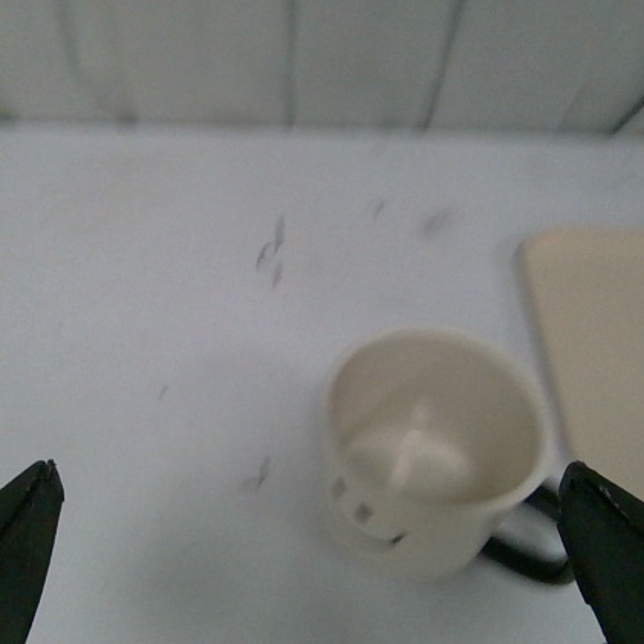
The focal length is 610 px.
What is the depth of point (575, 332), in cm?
39.0
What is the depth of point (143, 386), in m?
0.38
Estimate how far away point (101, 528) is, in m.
0.32
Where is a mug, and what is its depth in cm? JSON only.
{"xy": [436, 450], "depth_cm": 33.8}
